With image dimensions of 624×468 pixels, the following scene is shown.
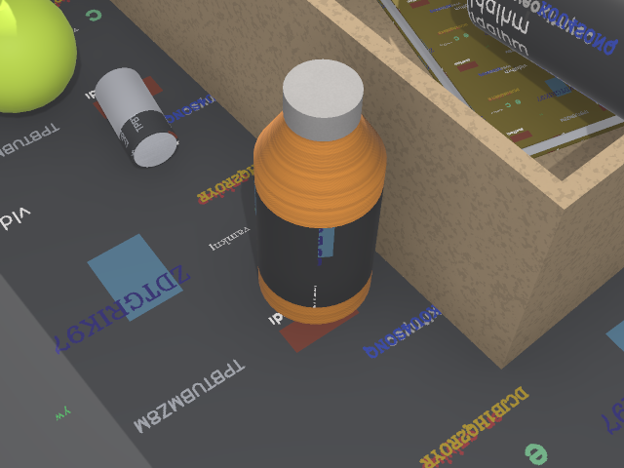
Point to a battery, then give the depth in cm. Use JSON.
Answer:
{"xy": [136, 118], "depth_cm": 48.2}

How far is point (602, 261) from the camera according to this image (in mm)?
427

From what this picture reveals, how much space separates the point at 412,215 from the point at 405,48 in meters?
0.16

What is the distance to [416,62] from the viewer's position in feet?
1.77

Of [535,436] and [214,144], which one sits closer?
[535,436]

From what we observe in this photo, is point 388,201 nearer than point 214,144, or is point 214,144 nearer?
point 388,201

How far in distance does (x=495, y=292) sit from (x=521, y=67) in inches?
6.70

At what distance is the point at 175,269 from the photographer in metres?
0.46

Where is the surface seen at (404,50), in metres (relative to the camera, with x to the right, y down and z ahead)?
(0.052, -0.105, 0.546)

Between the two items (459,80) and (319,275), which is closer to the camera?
(319,275)

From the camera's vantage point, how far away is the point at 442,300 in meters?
0.44

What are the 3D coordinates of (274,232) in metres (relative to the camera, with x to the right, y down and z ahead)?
(-0.016, -0.001, 0.397)

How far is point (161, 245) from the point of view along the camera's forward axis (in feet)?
1.54

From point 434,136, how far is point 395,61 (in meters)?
0.03

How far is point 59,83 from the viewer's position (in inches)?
19.50

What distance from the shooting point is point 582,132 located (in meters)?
0.51

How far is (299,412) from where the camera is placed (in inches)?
16.47

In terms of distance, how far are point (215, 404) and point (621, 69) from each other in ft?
0.78
